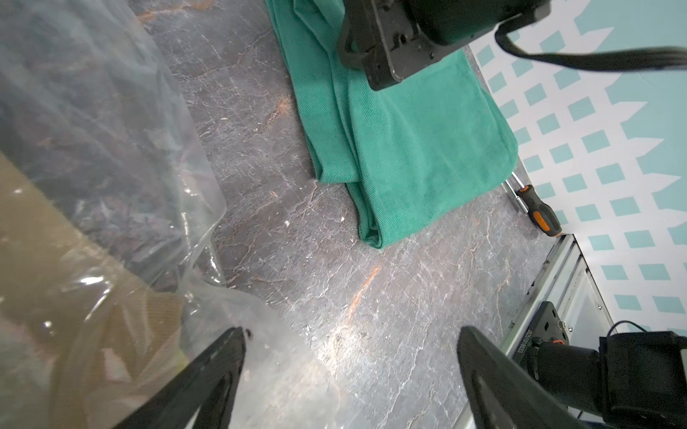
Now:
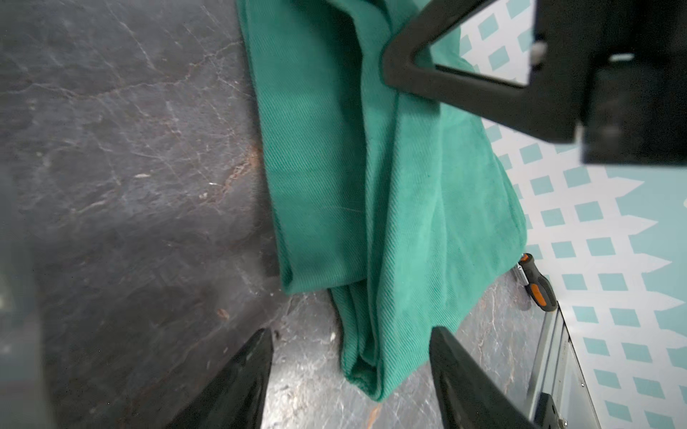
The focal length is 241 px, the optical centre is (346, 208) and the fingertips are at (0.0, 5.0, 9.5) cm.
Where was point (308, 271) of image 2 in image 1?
[333, 169]
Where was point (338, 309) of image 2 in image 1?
[353, 199]
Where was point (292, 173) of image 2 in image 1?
[315, 116]
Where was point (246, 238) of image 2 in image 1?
[282, 155]
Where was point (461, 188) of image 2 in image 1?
[444, 120]
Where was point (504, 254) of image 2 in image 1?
[494, 170]
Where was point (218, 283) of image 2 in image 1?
[269, 178]
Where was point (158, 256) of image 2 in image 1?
[237, 160]
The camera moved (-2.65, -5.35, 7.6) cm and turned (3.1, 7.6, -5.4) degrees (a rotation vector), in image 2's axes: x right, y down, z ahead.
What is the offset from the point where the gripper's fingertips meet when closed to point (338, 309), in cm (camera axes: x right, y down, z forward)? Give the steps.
Same point in image 1: (353, 199)
Lens distortion: small, but non-square pixels can throw off triangulation
Depth by eye ≈ 14.6 cm
Right of the camera ≈ -0.5 cm
Down from the camera ≈ 5.7 cm
Offset = (right, down, depth) − fingertips = (-0.5, 5.7, 14.6) − (0.0, 5.0, 9.5) = (-0.5, 0.7, 5.1) cm
Between the fingers? no
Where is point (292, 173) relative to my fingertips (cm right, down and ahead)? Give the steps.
Same point in image 1: (315, 116)
Lens distortion: small, but non-square pixels can throw off triangulation
Depth by eye ≈ 13.7 cm
Right of the camera = (x − centre x) × depth / focal length = (292 − 346) × 13.7 / 241 = -3.1 cm
Down from the camera = (y − centre y) × depth / focal length = (173 − 208) × 13.7 / 241 = -2.0 cm
Offset = (right, down, depth) − fingertips = (-3.1, -2.0, 13.7) − (0.0, 5.0, 9.5) = (-3.1, -7.0, 4.2) cm
Between the fingers? no
